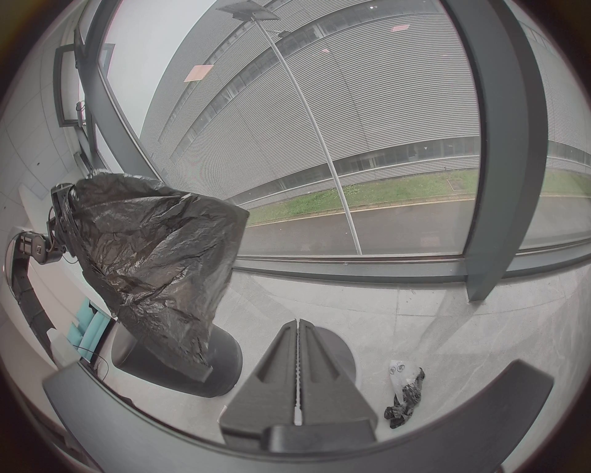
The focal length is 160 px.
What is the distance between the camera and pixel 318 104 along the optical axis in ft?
1.032

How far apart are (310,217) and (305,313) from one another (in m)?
0.393

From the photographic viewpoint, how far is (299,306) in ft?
2.163

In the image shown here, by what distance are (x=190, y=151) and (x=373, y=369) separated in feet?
3.459

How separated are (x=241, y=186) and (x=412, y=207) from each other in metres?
0.613

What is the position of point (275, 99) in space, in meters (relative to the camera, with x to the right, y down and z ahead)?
(-0.052, -0.364, 0.335)

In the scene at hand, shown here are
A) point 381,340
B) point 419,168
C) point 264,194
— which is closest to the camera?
point 419,168

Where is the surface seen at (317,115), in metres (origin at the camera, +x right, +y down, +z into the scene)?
(0.056, -0.307, 0.337)

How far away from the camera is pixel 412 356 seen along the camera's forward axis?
0.337 metres

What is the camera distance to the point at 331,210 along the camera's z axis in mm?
538

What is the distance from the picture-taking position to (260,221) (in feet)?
2.372

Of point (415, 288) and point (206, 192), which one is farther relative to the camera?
point (206, 192)

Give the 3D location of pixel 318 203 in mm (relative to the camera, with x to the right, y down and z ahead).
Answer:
(78, -119, 535)

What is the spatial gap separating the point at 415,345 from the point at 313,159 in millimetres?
638

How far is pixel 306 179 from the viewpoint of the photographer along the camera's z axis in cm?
48.7

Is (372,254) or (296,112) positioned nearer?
(296,112)

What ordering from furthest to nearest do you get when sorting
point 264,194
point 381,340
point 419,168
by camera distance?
1. point 264,194
2. point 381,340
3. point 419,168

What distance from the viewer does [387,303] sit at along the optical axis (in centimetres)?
49.2

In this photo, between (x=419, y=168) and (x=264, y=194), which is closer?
(x=419, y=168)

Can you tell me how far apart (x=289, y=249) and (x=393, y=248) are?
1.558ft

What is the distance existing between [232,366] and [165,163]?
104.8 centimetres

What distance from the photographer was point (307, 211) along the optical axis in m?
0.580

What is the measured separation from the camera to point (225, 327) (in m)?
0.743
